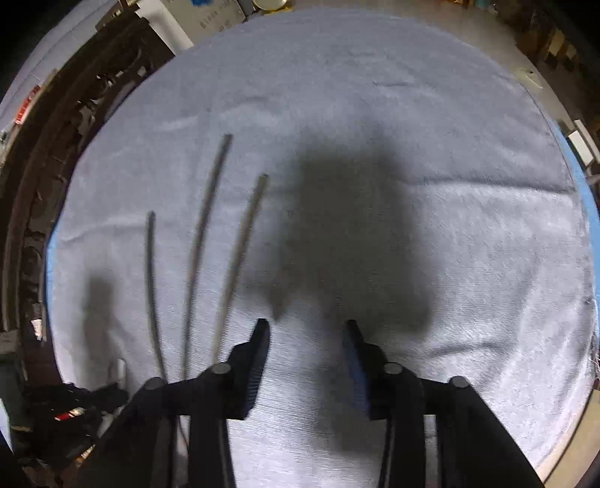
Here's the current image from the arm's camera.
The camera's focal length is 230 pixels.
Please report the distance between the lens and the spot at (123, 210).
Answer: around 0.173m
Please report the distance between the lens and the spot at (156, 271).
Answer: around 0.151m
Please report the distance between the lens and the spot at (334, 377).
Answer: around 0.118m
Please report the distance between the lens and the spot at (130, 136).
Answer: around 0.195m
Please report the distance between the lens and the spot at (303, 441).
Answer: around 0.114m
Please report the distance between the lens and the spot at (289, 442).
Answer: around 0.116m
